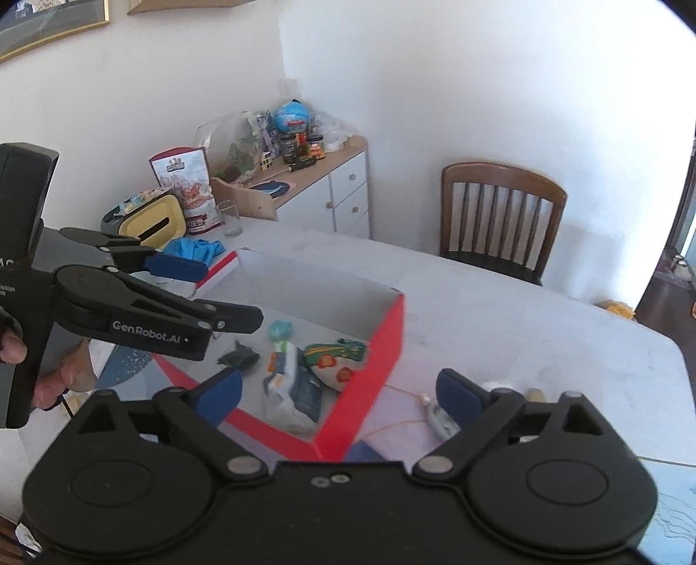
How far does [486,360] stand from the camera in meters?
0.419

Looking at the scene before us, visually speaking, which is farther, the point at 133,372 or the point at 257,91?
the point at 257,91

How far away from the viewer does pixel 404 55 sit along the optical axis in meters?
0.889

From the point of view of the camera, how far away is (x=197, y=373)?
439mm

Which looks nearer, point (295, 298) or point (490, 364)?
point (490, 364)

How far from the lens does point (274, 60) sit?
1035 millimetres

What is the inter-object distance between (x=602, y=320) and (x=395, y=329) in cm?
40.2

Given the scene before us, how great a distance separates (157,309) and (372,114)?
120.8cm

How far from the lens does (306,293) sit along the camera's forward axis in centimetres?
46.8

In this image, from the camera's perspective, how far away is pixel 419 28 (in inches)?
31.24

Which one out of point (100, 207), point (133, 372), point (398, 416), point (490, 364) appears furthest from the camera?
point (100, 207)

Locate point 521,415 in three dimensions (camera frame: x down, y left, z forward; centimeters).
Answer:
(3.4, -5.1, 7.6)

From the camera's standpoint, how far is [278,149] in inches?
44.42

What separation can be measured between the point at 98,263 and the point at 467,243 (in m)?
1.213

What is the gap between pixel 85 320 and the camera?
0.109 meters

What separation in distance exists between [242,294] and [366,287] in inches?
9.22

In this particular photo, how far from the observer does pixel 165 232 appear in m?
0.695

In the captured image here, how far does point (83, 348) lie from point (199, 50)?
104.4 cm

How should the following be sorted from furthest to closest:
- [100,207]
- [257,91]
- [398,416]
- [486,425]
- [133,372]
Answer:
1. [257,91]
2. [100,207]
3. [133,372]
4. [398,416]
5. [486,425]

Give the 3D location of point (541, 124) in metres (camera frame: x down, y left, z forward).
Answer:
(-0.576, -0.677, 0.820)

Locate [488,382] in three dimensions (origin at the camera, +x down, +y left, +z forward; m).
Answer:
(0.109, -0.186, 0.368)

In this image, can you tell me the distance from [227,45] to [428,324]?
3.623 feet

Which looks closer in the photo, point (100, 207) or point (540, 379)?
point (540, 379)
